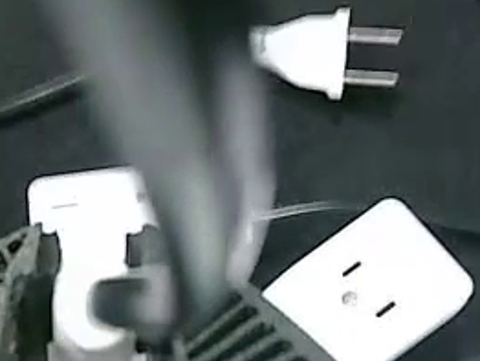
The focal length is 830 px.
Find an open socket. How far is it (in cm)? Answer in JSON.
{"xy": [372, 286], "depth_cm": 19.5}
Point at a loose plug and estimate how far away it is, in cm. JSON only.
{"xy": [327, 55], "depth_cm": 24.1}
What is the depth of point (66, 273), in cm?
11.6
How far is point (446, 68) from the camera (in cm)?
24.3
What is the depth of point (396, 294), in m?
0.195
